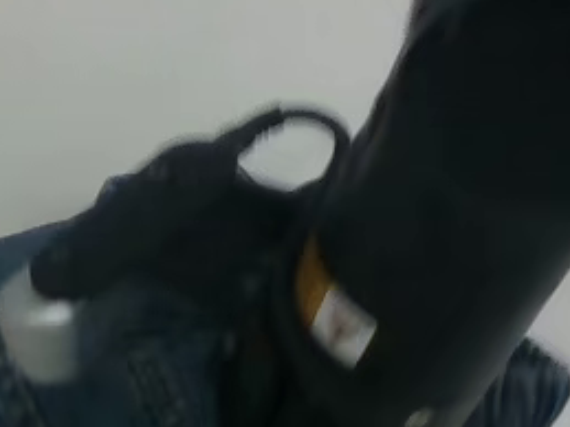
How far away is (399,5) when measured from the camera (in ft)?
2.068

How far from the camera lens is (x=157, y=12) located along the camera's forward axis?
23.84 inches

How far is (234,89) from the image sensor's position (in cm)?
58.5

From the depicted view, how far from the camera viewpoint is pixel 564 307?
53.9 centimetres

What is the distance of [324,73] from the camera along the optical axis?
59.8 cm

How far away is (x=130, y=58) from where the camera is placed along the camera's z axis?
1.924 feet
